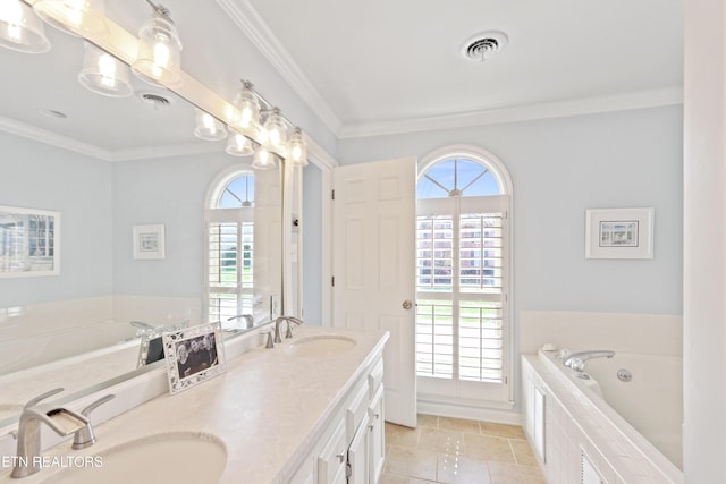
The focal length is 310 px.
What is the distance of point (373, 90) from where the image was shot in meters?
2.17

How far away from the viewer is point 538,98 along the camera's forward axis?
7.47ft

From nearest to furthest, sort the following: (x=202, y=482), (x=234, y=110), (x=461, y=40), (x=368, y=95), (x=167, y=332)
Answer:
(x=202, y=482), (x=167, y=332), (x=234, y=110), (x=461, y=40), (x=368, y=95)

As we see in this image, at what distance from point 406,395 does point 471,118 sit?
2.23 metres

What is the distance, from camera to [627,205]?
89.3 inches

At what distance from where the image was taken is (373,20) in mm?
1525

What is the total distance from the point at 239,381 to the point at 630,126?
9.79 feet

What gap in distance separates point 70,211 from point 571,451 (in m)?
2.18

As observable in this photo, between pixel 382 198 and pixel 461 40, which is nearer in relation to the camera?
pixel 461 40

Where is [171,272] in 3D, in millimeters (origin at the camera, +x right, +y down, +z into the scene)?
(-708, 113, 1145)

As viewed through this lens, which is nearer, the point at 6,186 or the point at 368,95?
the point at 6,186

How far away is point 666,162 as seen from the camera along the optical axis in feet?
7.25

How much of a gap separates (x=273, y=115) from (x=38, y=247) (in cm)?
111

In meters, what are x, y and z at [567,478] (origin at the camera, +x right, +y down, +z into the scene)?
(0.99, 1.14, 1.49)

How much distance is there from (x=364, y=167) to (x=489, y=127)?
42.2 inches

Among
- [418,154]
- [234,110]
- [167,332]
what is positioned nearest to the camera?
[167,332]

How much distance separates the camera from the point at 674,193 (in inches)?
86.3

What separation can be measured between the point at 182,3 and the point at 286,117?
77 centimetres

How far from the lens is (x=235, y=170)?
1.43 meters

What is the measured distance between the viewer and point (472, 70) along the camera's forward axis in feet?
6.38

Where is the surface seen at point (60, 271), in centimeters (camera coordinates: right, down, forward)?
(-78, 8, 80)

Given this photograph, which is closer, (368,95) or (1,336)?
(1,336)

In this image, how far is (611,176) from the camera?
7.54 ft
